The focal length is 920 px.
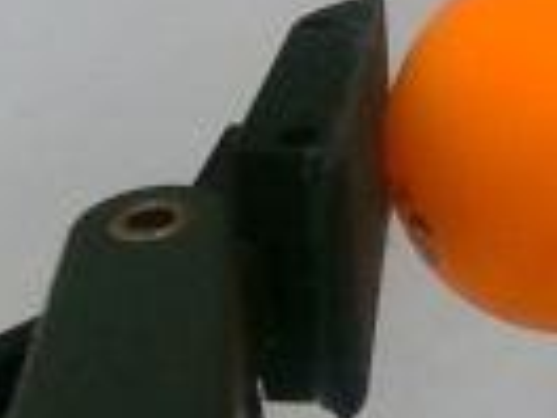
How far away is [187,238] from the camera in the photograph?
7.6 centimetres

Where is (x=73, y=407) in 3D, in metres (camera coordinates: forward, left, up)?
(0.061, 0.012, -0.012)

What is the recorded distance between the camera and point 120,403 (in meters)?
0.06

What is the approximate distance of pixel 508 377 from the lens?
0.21 metres

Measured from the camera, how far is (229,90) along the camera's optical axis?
10.33 inches

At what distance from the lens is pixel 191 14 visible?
279mm

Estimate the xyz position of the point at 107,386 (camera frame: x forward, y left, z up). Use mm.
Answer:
(62, 10, -11)

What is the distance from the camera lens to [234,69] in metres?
0.27

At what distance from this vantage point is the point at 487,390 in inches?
8.16

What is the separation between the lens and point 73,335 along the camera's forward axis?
0.07 m

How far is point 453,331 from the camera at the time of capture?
21.6cm
